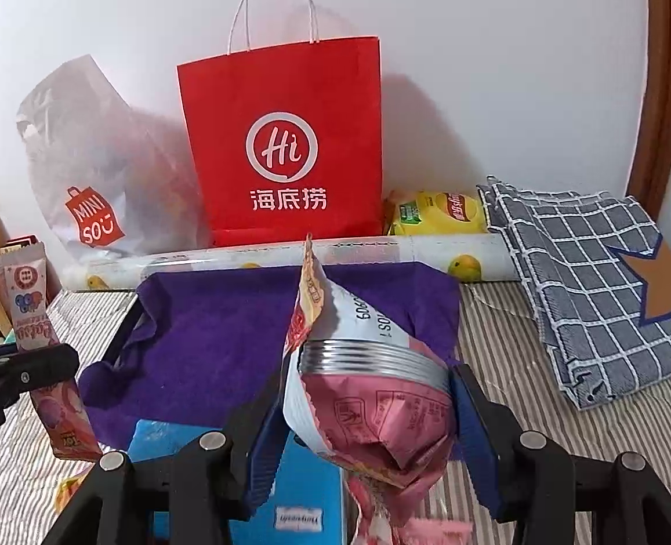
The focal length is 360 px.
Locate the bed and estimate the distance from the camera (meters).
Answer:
(637, 433), 0.210 meters

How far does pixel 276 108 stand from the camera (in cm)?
35.6

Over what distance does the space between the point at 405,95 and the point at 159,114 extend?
381 mm

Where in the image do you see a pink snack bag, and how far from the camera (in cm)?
(378, 417), 8.3 cm

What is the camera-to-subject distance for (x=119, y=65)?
0.429 meters

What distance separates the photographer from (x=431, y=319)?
0.325m

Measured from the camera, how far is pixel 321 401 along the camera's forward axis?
0.273 ft

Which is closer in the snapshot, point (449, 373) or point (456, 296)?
point (449, 373)

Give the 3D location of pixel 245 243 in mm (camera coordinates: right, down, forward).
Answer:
(-120, -39, 463)

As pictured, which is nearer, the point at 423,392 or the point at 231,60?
the point at 423,392

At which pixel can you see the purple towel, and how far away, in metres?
(227, 329), 0.371 metres

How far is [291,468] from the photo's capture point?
7.42 inches

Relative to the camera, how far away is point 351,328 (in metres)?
0.098

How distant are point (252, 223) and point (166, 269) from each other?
12.5 cm

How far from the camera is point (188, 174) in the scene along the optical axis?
480mm

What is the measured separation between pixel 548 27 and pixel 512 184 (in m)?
0.266

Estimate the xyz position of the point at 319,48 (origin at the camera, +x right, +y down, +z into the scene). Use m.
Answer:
(-0.021, -0.225, 0.309)

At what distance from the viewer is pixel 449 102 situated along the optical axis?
1.472 ft

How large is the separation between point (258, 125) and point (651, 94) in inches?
24.01

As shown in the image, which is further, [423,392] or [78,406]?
[78,406]
